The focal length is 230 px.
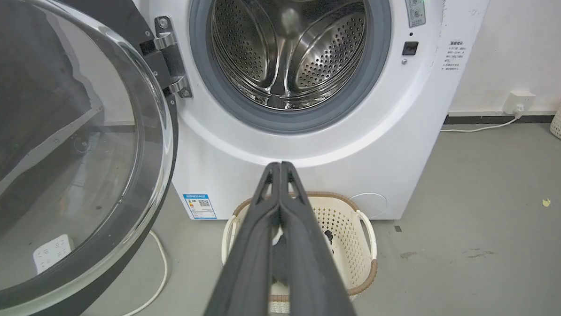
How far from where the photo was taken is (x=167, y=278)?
587 millimetres

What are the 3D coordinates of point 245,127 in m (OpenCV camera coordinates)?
(-0.076, -0.064, 0.494)

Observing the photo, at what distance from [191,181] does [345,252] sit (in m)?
0.418

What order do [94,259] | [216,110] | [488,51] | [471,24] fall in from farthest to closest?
[488,51] > [216,110] > [471,24] > [94,259]

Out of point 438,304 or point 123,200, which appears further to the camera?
point 438,304

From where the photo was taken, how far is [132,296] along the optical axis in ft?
1.832

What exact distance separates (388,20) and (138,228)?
0.467m

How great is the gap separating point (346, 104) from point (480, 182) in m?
0.667

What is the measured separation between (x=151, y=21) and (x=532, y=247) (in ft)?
3.361

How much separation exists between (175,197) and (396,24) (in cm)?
78.6

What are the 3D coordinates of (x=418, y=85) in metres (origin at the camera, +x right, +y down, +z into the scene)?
(0.246, -0.129, 0.399)

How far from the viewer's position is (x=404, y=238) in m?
0.625

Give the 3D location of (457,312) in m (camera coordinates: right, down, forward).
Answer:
(0.389, 0.341, 0.478)

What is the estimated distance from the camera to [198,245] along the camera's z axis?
0.654 meters

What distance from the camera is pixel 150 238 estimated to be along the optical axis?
0.679 metres

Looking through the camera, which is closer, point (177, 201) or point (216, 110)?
point (216, 110)

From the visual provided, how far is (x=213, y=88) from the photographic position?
0.442m

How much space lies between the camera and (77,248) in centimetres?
28.8

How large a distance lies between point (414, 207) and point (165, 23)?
0.787 metres

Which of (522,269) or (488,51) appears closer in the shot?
(522,269)

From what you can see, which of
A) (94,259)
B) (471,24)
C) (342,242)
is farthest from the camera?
(342,242)

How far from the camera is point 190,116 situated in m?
0.480

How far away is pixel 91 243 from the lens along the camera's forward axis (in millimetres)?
296
